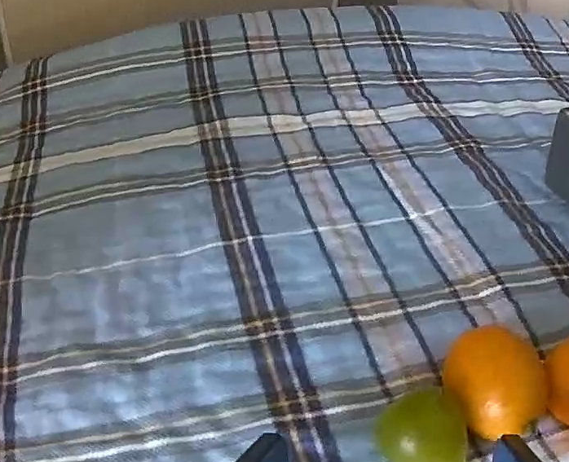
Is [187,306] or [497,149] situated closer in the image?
[187,306]

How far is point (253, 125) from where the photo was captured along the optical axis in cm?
33.1

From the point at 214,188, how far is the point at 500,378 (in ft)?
0.54

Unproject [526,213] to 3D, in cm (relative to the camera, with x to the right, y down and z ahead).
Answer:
(11.1, -1.0, 26.8)

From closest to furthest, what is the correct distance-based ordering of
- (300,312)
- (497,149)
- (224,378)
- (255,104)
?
(224,378) < (300,312) < (497,149) < (255,104)

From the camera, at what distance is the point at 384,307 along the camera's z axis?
0.744 ft

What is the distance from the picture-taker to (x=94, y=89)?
14.15 inches

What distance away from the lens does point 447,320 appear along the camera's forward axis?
220 mm

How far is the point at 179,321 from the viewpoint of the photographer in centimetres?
22.6

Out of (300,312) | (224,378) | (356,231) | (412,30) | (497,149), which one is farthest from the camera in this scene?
(412,30)

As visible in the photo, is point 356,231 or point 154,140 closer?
point 356,231

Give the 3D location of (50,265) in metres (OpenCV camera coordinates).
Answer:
(-0.103, 0.012, 0.253)

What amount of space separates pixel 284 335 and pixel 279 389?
0.95 inches

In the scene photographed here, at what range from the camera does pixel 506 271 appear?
0.24 meters

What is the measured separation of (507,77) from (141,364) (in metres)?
0.30

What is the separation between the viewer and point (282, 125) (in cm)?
33.1

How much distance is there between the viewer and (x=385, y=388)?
0.652ft

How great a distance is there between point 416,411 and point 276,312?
0.07m

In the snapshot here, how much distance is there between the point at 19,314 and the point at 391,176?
18.1 centimetres

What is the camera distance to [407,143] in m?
0.32

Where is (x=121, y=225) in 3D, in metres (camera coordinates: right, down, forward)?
(-0.074, -0.004, 0.270)

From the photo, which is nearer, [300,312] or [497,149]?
[300,312]

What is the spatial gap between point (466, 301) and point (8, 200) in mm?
227
